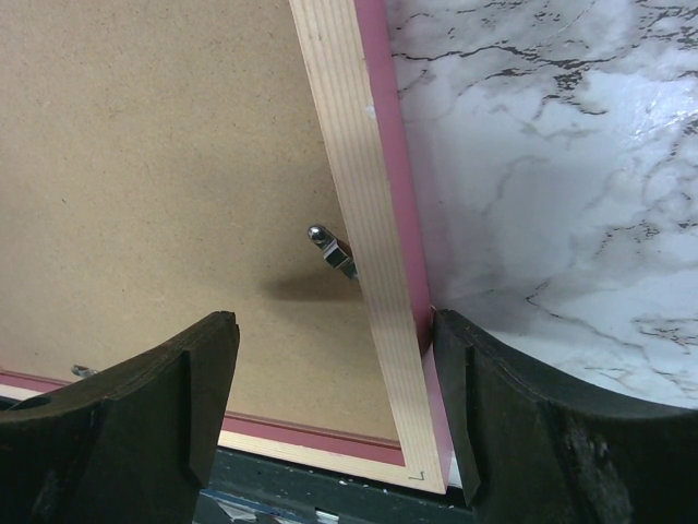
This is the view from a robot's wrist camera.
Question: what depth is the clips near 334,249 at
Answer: 144 mm.

